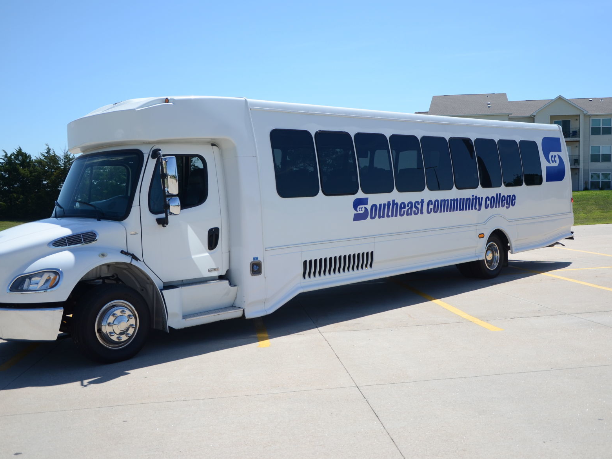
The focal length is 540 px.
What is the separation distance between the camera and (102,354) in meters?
6.02

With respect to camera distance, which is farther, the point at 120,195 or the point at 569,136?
the point at 569,136

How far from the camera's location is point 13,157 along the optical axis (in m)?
43.1

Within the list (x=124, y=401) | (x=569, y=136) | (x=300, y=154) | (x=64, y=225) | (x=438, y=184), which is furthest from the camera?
(x=569, y=136)

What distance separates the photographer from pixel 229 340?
7.17 m

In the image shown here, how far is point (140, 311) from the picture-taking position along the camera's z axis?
247 inches

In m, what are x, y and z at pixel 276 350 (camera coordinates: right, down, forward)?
(-0.36, 1.48, 6.55)

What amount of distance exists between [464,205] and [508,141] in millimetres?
2160

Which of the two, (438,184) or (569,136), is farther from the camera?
(569,136)

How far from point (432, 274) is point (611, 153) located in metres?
44.9

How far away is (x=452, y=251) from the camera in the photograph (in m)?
9.91

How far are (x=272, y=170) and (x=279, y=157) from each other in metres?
0.24

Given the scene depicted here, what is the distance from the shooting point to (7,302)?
5.61 meters

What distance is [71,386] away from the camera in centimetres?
553

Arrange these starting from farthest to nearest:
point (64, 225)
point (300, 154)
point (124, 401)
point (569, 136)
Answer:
1. point (569, 136)
2. point (300, 154)
3. point (64, 225)
4. point (124, 401)

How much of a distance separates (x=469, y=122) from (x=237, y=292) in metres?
6.00

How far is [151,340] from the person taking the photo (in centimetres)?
728

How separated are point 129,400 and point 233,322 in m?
3.25

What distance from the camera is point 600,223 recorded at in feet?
81.3

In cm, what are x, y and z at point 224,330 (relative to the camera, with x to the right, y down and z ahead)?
(-118, 145, 774)

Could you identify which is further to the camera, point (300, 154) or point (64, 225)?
point (300, 154)

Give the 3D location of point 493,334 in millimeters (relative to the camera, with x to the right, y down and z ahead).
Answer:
(2393, 1347, 6821)

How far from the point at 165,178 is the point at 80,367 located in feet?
7.75
